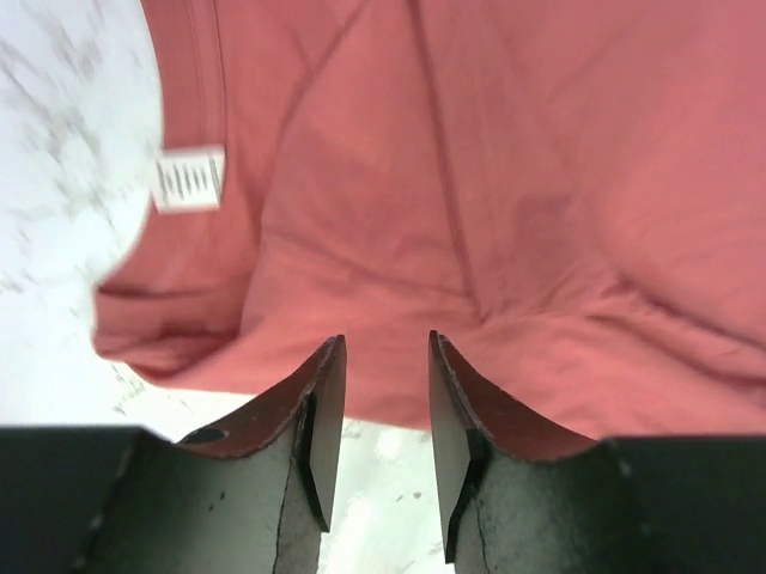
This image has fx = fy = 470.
### Where would you grab the cloth @ column 528, row 179, its left or right side, to pull it in toward the middle of the image?
left

### If I flick the cloth @ column 528, row 179 sideways toward whichever left-or-right border of the image is farthest, does it go left or right?
left

### Suppose a robot drags the small white label @ column 189, row 173 a little to the right. Relative to the image, is that away from the centre or toward the centre?
toward the centre

### Were the small white label @ column 189, row 173 exchanged with an item placed at the very middle of the picture, in which direction, right or left, would the small white label @ column 189, row 173 be carried?
right

